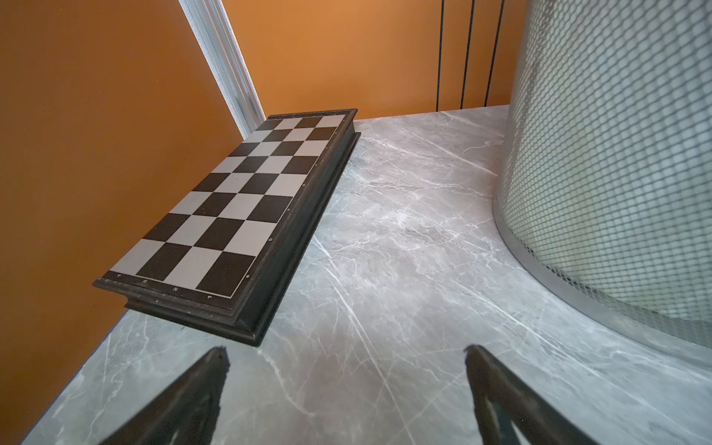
In this photo, does the spot at pixel column 585, row 226 lie less than 31 cm from the point the shot was taken from?
Yes
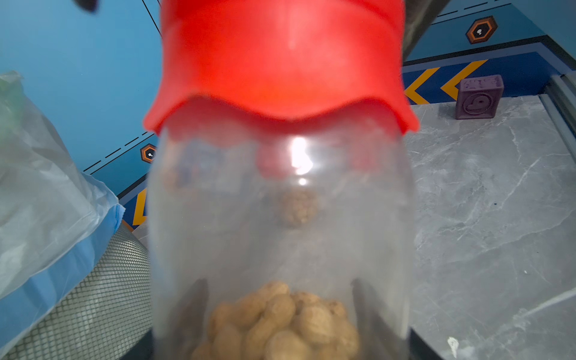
In this photo, does the spot at pixel column 478, row 52 lie less than 20 cm from the point the shot was taken from?
No
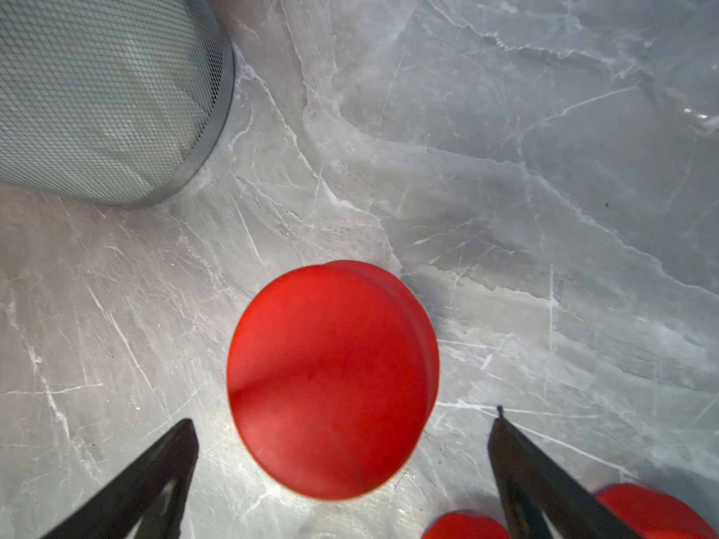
In this photo, does the spot at pixel column 589, row 428 lie less than 8.7 cm from the point the shot was taken from?
No
